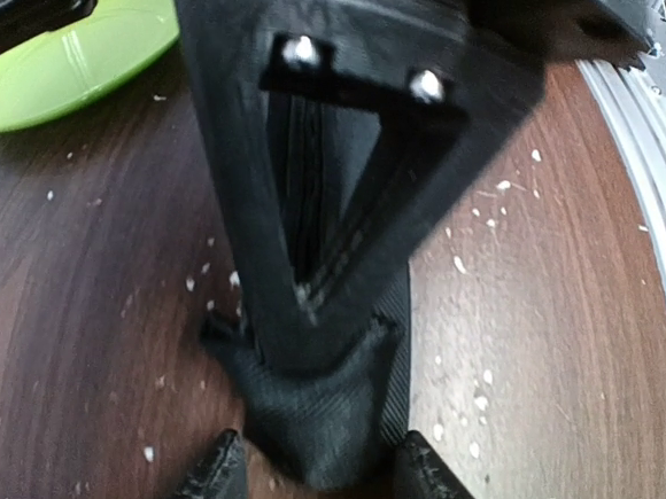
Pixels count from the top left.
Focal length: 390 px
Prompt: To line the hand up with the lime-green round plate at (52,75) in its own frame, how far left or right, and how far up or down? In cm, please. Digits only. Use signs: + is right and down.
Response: -15.3, -10.8

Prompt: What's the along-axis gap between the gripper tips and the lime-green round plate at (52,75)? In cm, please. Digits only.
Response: 13.2

